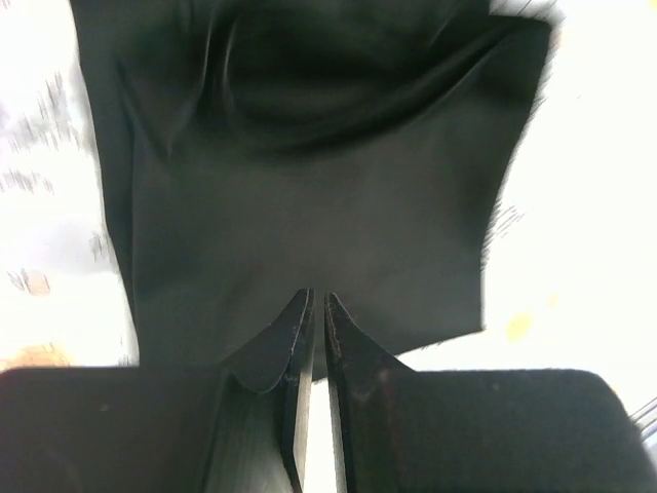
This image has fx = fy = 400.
The black t-shirt at pixel [308, 205] and the point at [561, 348]: distance? (Unit: cm)
Answer:
31.1
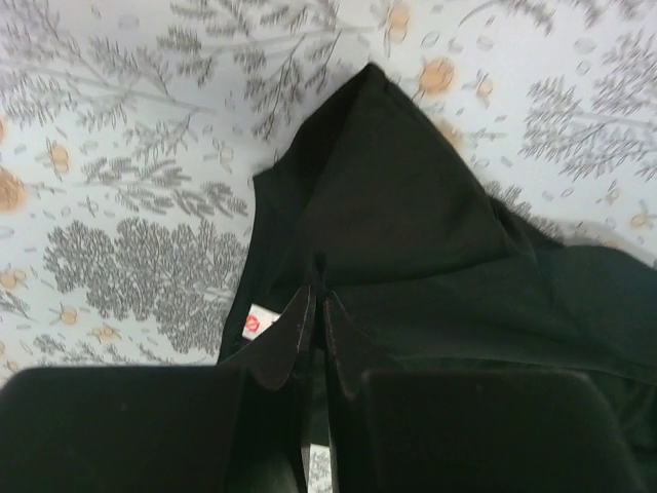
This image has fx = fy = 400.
The small white tag at pixel [256, 323] and the point at [640, 353]: distance? (Unit: cm)
Answer:
27.3
